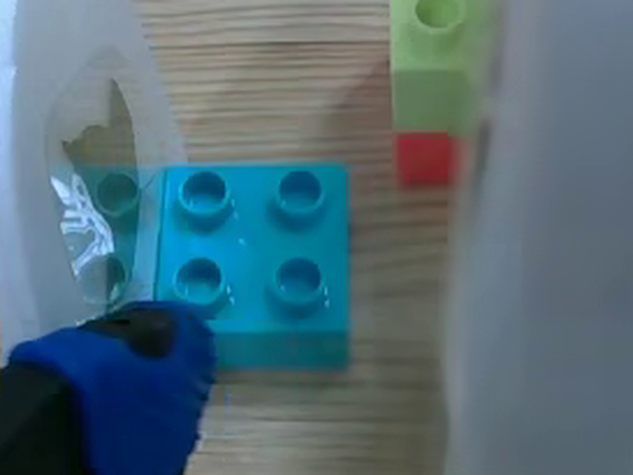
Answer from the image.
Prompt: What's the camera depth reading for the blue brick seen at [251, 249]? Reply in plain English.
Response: The depth is 15.1 cm.

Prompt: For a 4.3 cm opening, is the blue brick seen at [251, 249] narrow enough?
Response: Yes

